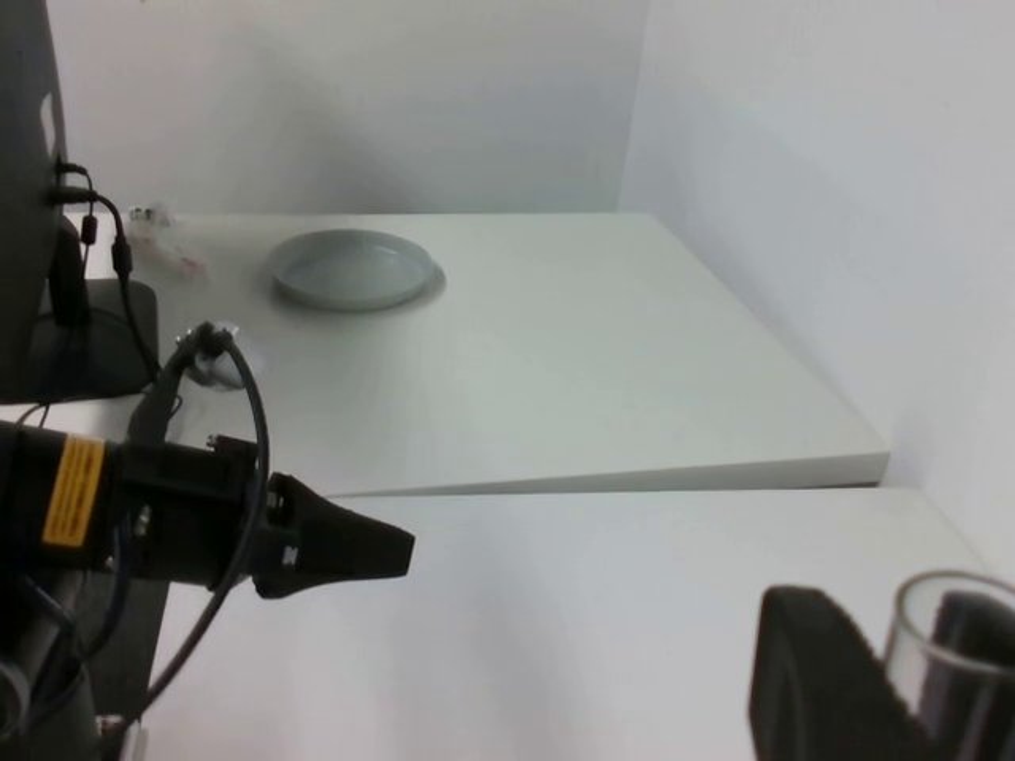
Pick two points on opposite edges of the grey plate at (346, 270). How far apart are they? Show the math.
Physical size: about 20.8 cm
Edge pixels: (270, 270), (435, 270)
Size in pixels = 435 - 270 = 165 px
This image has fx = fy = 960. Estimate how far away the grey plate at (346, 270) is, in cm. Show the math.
Depth = focal length * physical size / size in pixels = 960 * 20.8 / 165 = 121.0 cm
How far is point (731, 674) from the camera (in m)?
0.67
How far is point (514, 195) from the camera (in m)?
1.77
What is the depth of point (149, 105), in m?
1.66
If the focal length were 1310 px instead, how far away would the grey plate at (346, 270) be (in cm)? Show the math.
Depth = focal length * physical size / size in pixels = 1310 * 20.8 / 165 = 165.1 cm
